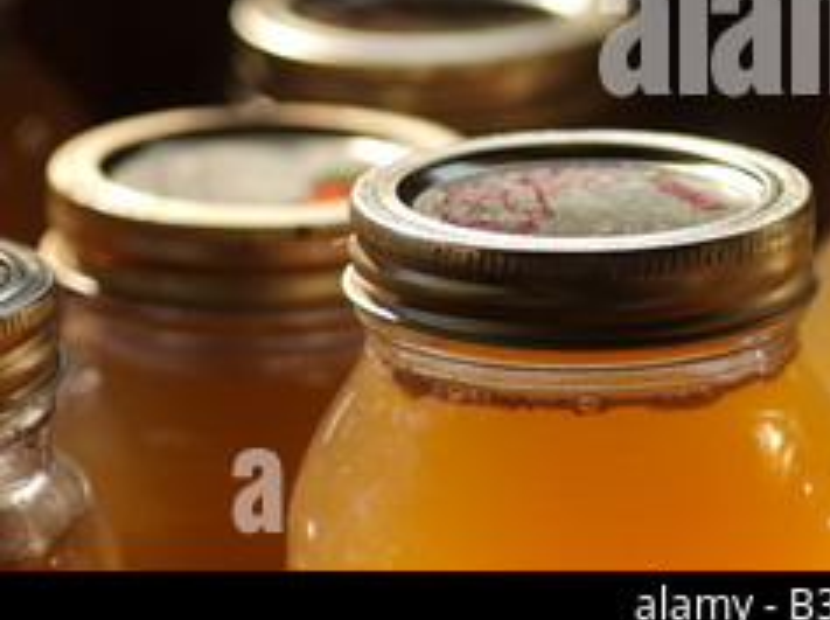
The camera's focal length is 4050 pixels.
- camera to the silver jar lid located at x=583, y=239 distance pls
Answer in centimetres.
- Estimated at 63.4 centimetres.
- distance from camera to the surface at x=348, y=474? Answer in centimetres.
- Approximately 65.2 centimetres.
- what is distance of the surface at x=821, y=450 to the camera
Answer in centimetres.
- 65.6 centimetres from the camera.
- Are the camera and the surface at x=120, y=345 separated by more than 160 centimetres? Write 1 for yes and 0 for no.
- 0
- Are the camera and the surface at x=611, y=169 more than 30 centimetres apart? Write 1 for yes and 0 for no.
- 1
